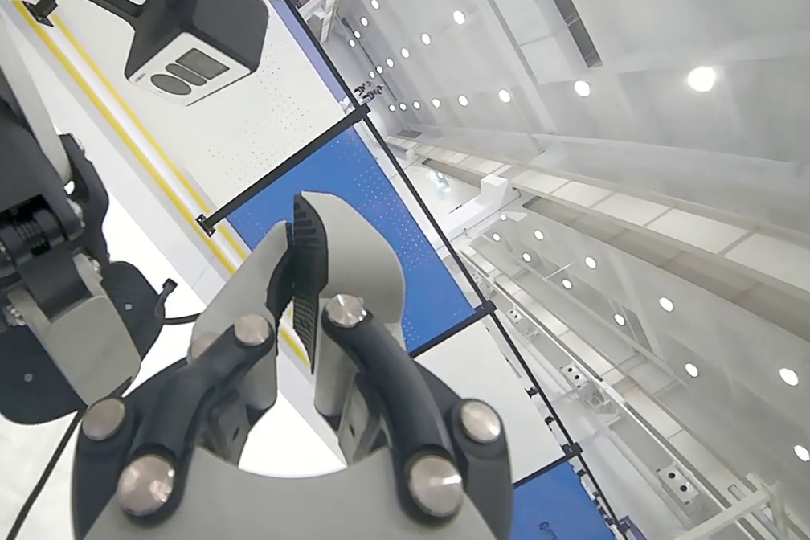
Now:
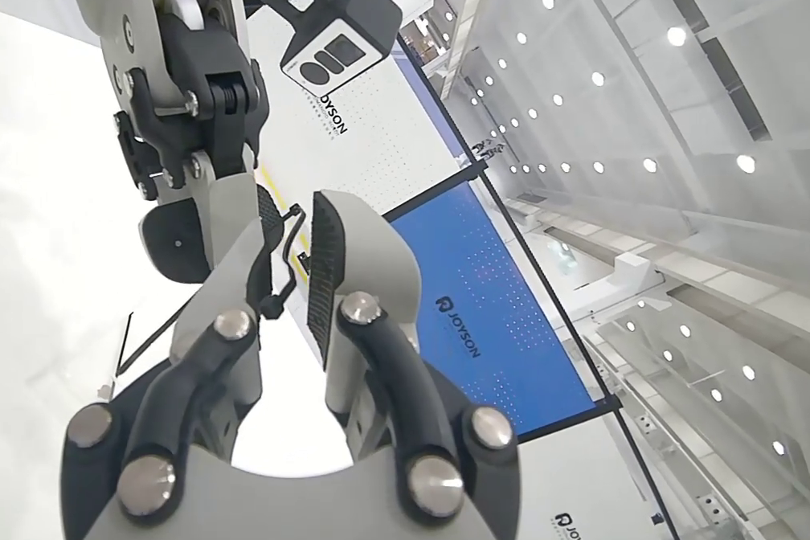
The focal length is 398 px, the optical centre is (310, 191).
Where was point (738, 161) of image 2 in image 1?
[576, 86]
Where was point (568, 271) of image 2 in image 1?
[444, 196]
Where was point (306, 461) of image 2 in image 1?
hidden
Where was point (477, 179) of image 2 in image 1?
[361, 122]
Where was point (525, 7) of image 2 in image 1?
out of view
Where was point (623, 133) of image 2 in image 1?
[482, 67]
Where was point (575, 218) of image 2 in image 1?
[447, 149]
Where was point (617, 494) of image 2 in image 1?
[498, 376]
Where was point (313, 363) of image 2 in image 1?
hidden
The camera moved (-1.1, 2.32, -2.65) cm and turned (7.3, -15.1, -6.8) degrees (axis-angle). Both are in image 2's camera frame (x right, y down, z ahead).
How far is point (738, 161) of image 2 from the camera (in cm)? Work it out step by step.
Same point in image 1: (576, 86)
Lens distortion: too large to triangulate
Depth by eye: about 311.7 cm
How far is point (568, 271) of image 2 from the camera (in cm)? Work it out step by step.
Same point in image 1: (444, 196)
Lens distortion: small
Without the rotation = (444, 196) rotated by (-7.3, 15.1, 6.8) degrees = (573, 277)
Disparity in y = 277 - 271 = 6 px, too small to triangulate
Depth by eye: about 462.6 cm
